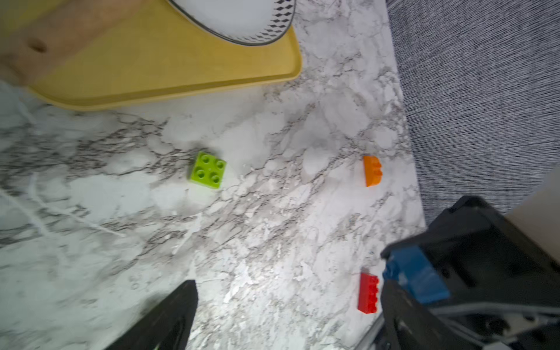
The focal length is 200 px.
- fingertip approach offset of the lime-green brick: 130 mm
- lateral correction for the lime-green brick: left
